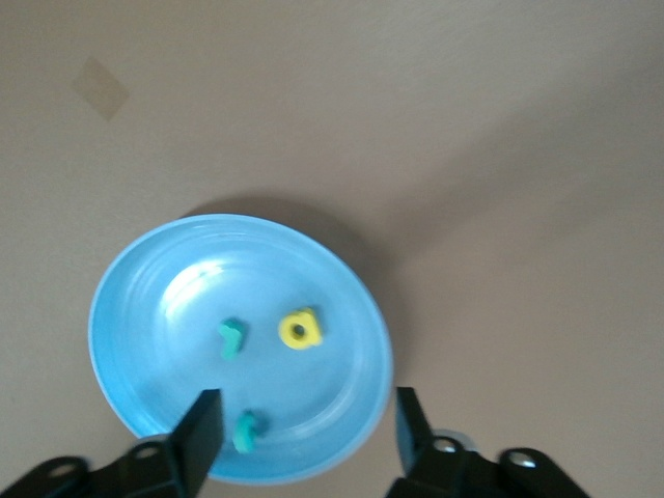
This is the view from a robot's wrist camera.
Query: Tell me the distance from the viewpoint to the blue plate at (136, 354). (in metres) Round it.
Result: 0.27 metres
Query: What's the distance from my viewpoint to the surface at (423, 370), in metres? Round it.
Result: 0.28 metres
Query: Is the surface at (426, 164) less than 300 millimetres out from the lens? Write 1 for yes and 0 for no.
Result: 1
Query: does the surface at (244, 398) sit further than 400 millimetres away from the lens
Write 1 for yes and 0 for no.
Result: 0
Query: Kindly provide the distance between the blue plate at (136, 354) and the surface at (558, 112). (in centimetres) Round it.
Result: 30 centimetres
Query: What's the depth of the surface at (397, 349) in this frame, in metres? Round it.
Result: 0.27 metres
